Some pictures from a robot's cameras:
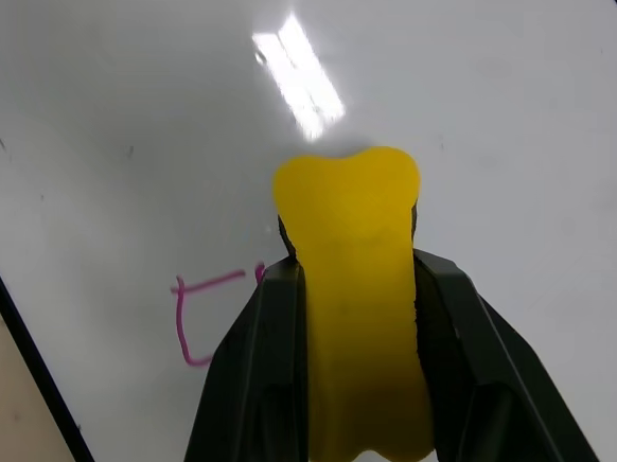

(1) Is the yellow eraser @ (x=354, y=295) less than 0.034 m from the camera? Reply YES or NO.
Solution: NO
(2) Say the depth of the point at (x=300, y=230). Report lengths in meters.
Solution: Around 0.085 m.
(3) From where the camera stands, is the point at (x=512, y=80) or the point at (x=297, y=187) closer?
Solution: I'd say the point at (x=297, y=187).
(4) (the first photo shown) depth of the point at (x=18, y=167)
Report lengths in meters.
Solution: Around 0.111 m.
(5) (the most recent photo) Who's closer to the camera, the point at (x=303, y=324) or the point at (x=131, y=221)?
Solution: It looks like the point at (x=303, y=324) is nearer.
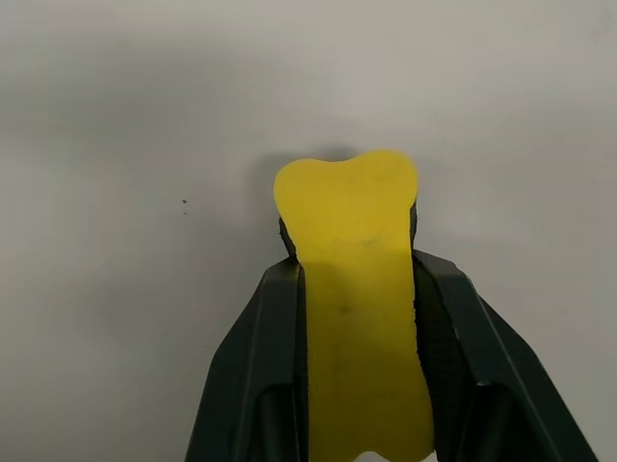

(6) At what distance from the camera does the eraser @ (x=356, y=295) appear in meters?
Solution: It's roughly 0.084 m from the lens.
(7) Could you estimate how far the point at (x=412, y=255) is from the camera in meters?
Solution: I'd estimate 0.091 m.
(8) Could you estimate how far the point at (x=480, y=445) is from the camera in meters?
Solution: I'd say 0.064 m.
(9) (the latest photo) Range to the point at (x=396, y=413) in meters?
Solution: The depth is 0.077 m.
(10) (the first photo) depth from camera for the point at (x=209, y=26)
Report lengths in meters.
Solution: It's roughly 0.111 m from the lens.
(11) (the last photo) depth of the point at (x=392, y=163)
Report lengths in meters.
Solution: Close to 0.094 m.
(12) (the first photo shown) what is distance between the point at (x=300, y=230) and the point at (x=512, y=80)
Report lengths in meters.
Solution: About 0.073 m, straight-line.
